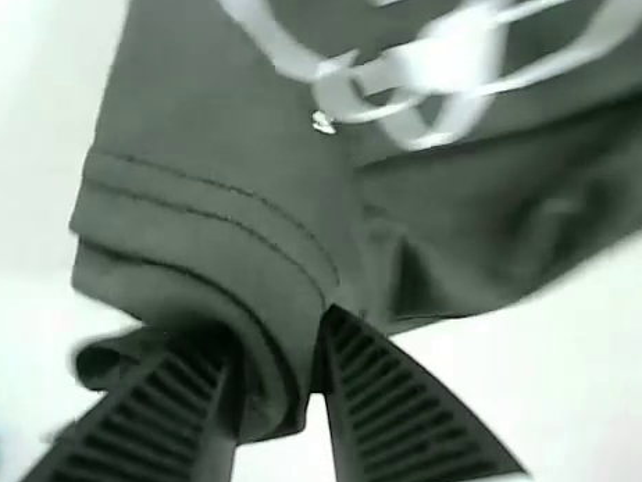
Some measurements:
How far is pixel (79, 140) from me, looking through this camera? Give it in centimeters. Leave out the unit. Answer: 21.0
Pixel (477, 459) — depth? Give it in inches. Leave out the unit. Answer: 3.3
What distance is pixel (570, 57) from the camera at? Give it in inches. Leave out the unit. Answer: 7.4
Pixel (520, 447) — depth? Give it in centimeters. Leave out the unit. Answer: 25.1
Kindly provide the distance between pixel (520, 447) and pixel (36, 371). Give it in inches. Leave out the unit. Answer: 7.5
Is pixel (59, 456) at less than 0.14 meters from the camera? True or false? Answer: true
